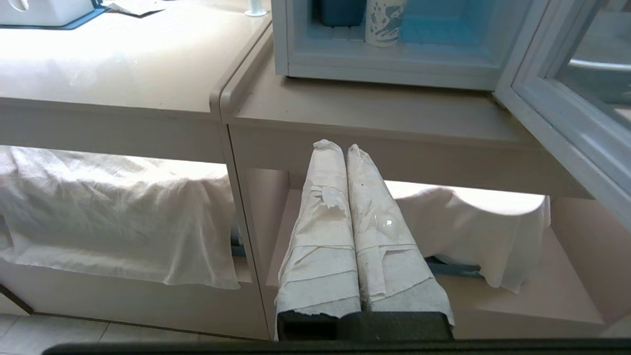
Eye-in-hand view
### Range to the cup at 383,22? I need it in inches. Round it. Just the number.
19

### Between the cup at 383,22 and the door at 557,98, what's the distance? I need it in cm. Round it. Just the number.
25

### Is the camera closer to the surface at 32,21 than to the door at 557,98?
no

